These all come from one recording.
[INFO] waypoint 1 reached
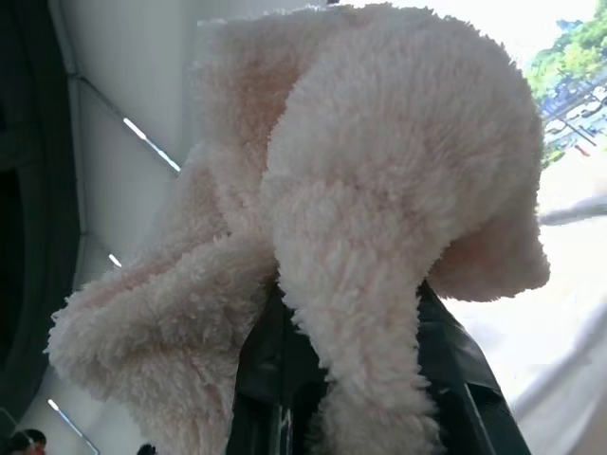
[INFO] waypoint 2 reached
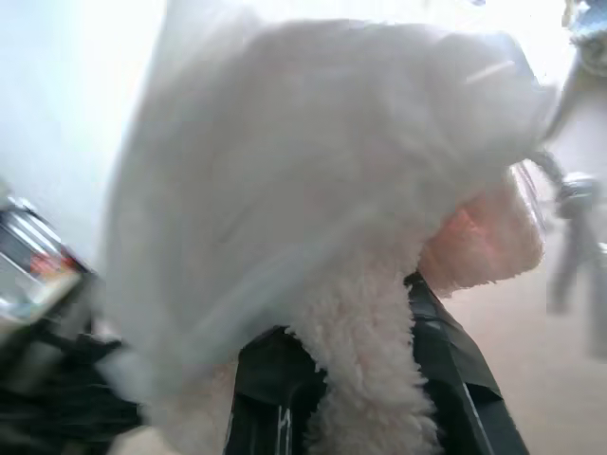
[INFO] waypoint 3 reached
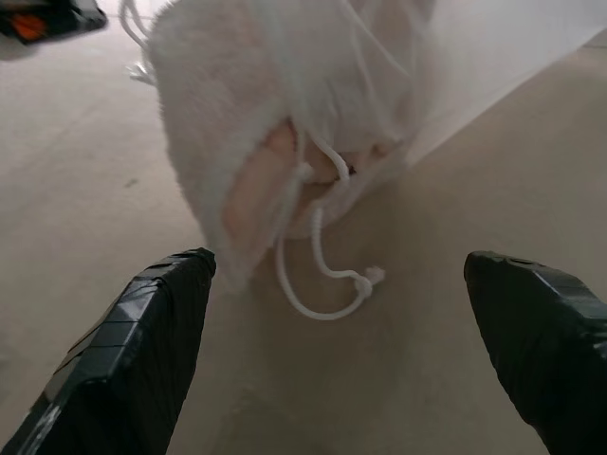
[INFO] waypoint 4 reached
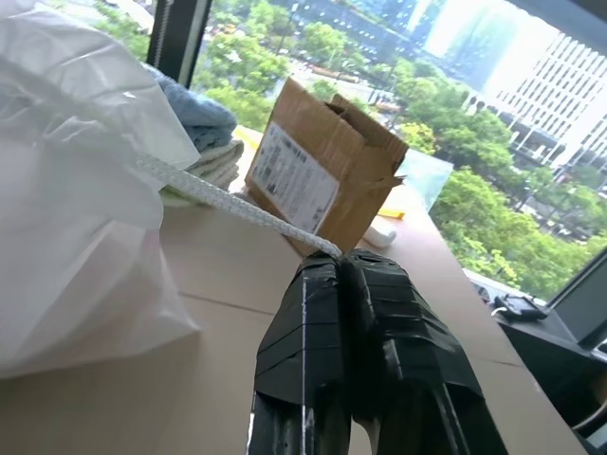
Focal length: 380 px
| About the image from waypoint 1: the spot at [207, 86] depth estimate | 3.3 in |
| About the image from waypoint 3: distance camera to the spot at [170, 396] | 2.8 in |
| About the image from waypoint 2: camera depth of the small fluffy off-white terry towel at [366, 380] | 2.2 in |
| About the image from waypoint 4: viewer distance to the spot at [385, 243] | 18.1 in |
